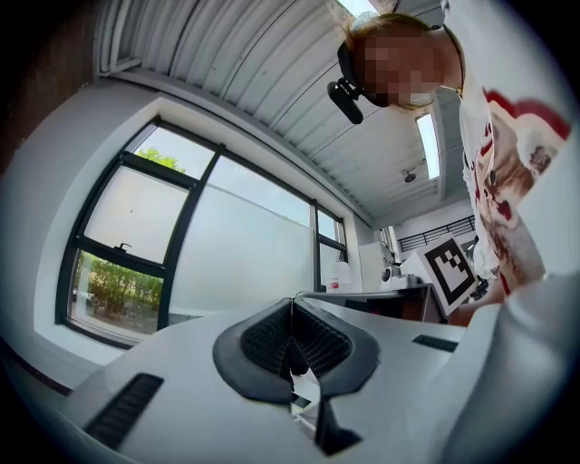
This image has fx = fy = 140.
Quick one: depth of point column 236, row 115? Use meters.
1.220 meters

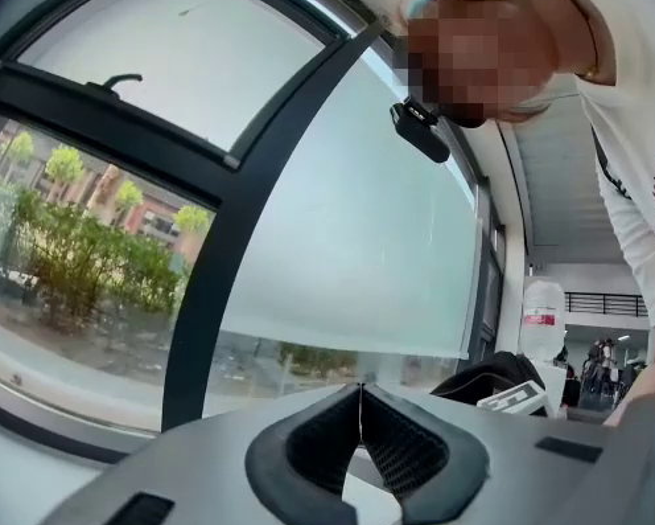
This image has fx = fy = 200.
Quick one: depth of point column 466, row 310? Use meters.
1.270 meters

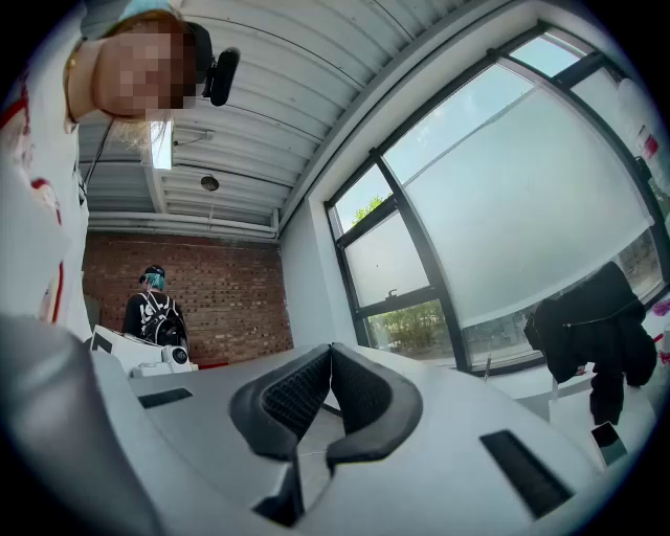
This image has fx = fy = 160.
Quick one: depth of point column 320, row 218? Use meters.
1.933 meters

